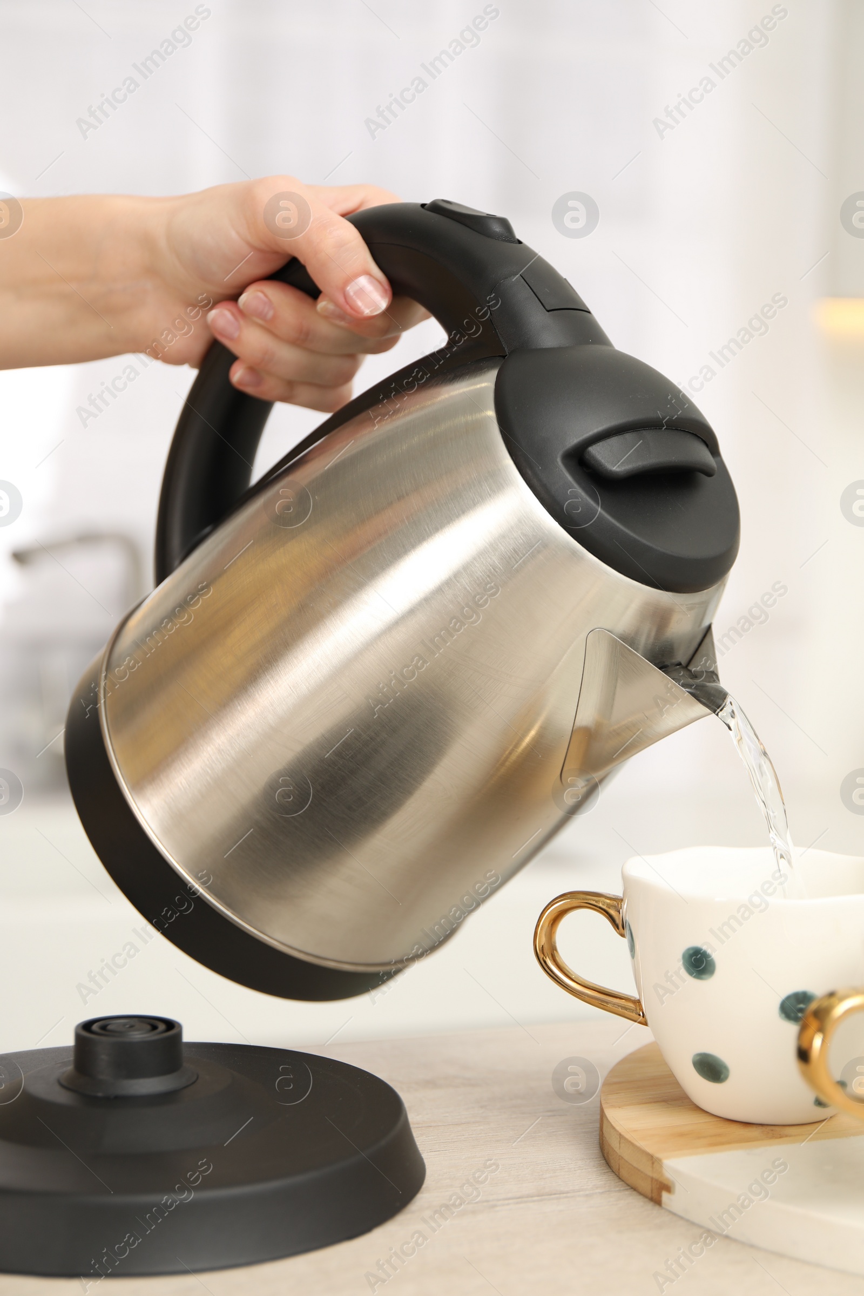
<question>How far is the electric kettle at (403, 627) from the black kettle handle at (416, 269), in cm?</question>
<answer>Roughly 11.6 centimetres</answer>
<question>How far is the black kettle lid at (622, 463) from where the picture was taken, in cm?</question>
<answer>Roughly 42.9 centimetres</answer>
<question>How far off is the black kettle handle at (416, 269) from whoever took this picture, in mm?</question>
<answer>Roughly 488 millimetres</answer>
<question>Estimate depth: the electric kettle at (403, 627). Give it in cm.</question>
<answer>Roughly 44.4 centimetres</answer>
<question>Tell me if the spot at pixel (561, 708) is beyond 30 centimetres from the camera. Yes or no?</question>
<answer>Yes</answer>
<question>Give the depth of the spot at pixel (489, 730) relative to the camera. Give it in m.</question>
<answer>Roughly 0.448 metres</answer>
